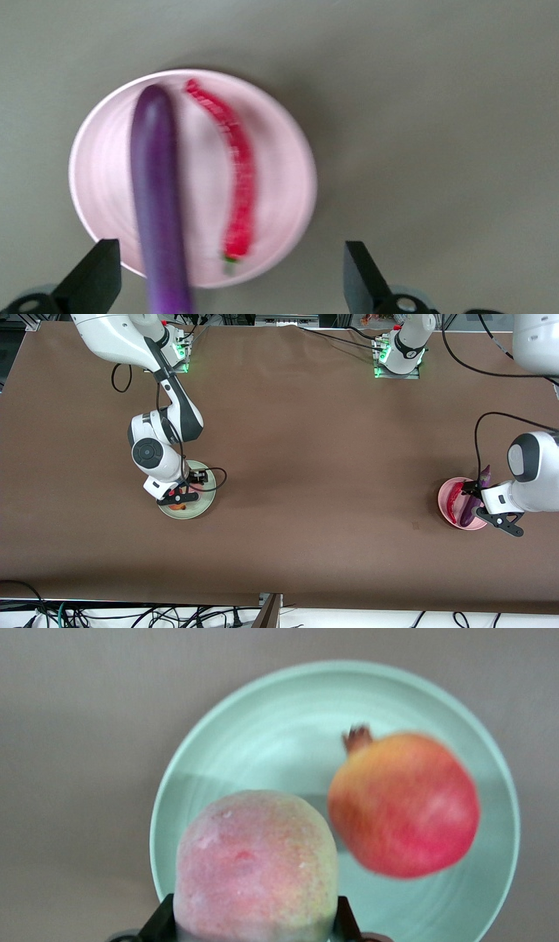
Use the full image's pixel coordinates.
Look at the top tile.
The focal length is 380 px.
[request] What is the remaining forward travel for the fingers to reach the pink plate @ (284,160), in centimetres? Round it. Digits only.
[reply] 15
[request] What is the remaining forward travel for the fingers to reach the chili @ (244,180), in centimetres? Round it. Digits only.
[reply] 15
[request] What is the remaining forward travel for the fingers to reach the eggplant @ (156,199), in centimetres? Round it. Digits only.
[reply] 12
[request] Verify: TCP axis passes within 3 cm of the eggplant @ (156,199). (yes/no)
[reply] no
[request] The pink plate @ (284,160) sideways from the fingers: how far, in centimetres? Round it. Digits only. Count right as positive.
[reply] 3
